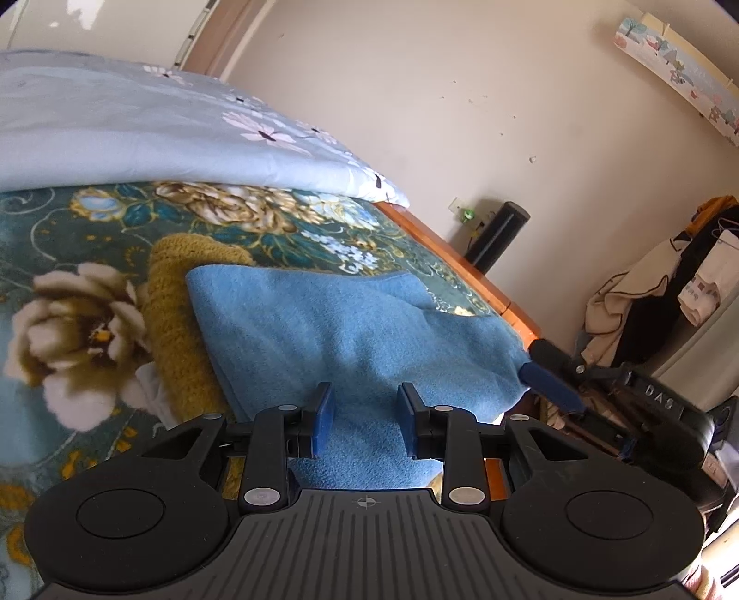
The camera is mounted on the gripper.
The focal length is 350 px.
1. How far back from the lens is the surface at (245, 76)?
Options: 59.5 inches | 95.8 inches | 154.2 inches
95.8 inches
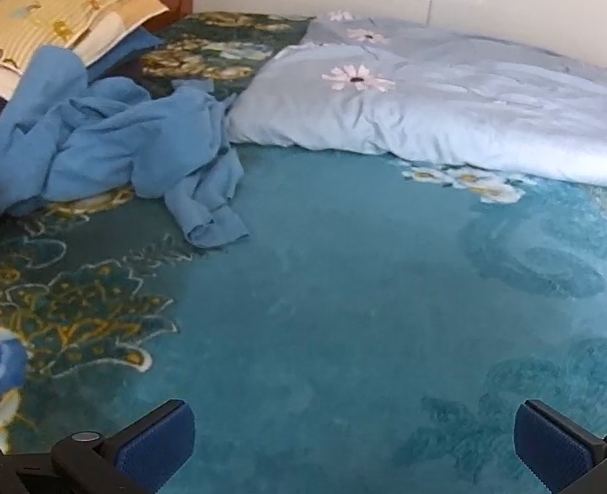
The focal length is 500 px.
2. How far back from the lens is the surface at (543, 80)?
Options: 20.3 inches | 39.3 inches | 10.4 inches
39.3 inches
